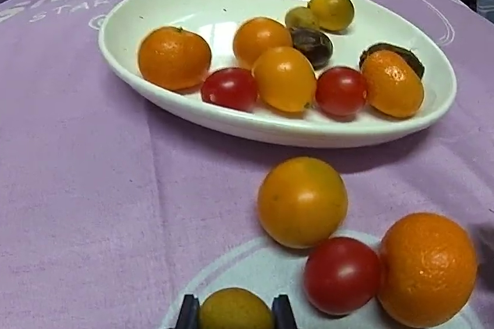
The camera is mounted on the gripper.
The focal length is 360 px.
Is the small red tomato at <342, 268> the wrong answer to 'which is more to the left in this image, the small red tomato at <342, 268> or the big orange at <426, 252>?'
no

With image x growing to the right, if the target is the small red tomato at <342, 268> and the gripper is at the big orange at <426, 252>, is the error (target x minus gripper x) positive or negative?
negative

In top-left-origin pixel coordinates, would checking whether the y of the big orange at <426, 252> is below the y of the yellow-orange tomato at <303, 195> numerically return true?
no

